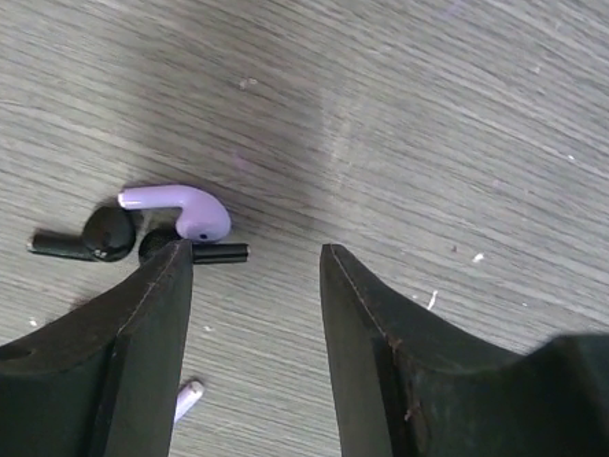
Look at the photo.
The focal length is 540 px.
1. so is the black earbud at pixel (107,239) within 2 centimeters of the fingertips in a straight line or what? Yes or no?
No.
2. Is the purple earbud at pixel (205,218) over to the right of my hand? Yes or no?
No.
